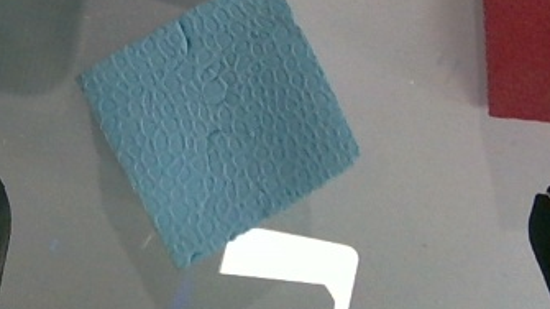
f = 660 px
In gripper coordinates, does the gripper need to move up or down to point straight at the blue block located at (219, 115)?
Down
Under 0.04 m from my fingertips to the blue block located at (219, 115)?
No
